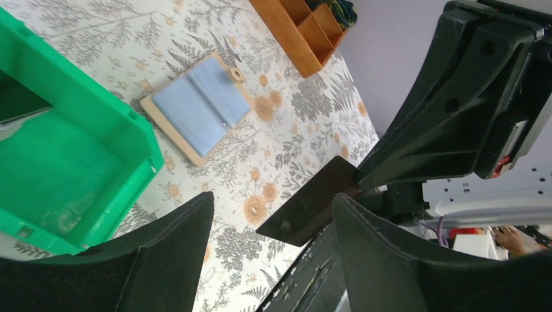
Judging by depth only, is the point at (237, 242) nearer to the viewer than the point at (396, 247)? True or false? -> False.
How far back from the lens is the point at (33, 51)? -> ~20.4 cm.
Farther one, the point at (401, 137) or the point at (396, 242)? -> The point at (401, 137).
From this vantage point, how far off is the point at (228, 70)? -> ~43.0 cm.
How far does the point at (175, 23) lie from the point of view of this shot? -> ~39.0 cm.
